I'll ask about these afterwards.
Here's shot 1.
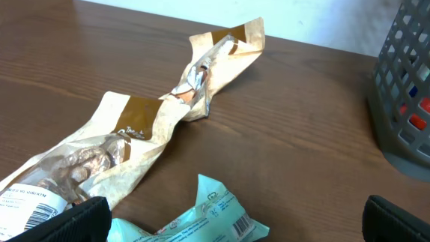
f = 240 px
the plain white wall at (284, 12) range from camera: 21.7 in
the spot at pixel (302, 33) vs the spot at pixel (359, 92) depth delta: 5.4 in
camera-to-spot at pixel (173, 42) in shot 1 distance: 20.3 in
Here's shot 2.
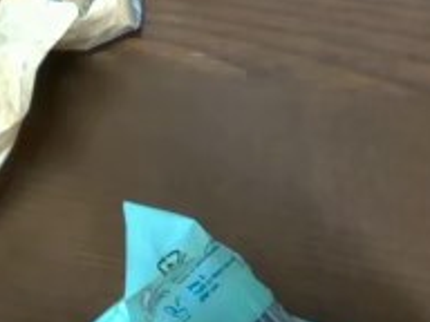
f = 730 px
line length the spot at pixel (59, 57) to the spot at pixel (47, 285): 4.6 in
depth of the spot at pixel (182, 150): 11.7 in
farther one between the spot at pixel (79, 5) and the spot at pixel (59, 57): the spot at pixel (59, 57)
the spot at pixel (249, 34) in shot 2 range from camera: 13.4 in
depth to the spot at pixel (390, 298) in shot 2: 10.2 in
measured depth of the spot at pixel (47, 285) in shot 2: 10.1 in
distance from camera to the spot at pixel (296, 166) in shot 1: 11.5 in
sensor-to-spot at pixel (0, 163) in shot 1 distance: 10.5 in
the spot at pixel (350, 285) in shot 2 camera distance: 10.3 in
